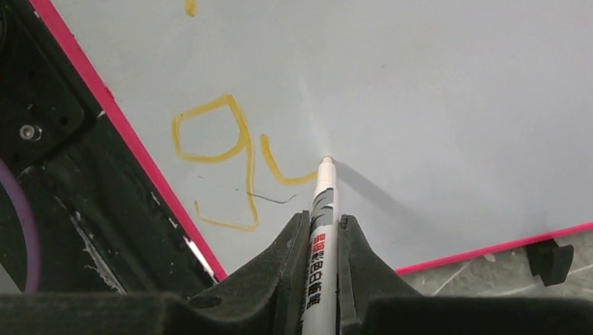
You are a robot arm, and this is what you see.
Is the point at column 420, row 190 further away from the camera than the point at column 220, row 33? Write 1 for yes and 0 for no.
1
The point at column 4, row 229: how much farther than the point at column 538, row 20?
15.1 cm.
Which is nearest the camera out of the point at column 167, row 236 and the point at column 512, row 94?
The point at column 512, row 94.
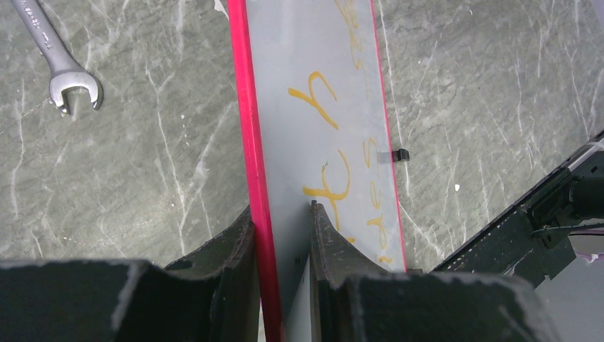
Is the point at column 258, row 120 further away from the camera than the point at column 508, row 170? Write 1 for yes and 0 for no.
0
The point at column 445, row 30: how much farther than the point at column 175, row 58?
10.7 cm.
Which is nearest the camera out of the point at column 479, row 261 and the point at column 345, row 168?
The point at column 345, row 168.
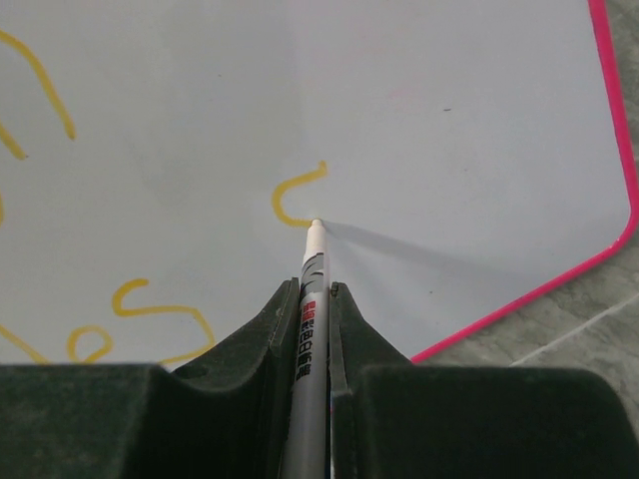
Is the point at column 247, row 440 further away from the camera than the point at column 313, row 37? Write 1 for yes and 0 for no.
0
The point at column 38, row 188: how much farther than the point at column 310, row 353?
6.4 cm.
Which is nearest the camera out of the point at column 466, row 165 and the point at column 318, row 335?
The point at column 318, row 335.
